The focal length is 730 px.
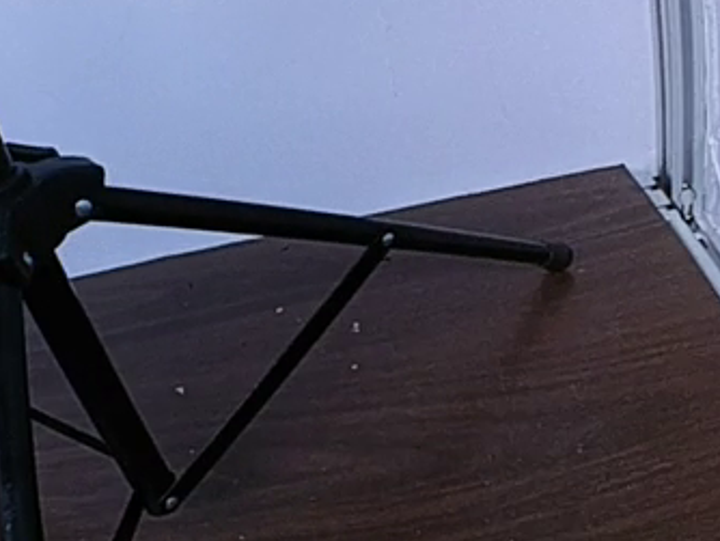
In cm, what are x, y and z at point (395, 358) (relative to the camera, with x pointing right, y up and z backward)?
(2.0, -5.0, -41.4)

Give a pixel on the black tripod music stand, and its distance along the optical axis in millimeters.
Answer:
(14, 227), 215 millimeters

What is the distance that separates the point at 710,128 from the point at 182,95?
382 millimetres

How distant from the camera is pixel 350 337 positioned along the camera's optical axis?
1.435 ft

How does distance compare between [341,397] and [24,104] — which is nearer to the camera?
[341,397]

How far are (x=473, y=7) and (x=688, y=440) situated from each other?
0.311 m

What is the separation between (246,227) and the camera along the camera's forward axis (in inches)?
11.49

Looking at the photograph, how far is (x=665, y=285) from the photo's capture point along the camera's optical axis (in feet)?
1.359

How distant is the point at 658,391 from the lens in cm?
35.1

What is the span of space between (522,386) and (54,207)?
251 mm

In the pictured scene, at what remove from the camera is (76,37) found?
0.474m

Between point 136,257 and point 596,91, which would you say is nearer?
point 596,91

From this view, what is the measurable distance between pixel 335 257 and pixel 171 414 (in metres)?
0.165

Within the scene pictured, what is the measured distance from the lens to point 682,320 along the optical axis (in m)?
0.389

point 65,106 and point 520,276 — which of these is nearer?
point 520,276

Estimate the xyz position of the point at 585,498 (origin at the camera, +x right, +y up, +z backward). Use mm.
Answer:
(103, -101, -310)

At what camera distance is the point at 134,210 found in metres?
0.255

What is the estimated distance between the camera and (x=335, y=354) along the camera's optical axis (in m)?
0.427
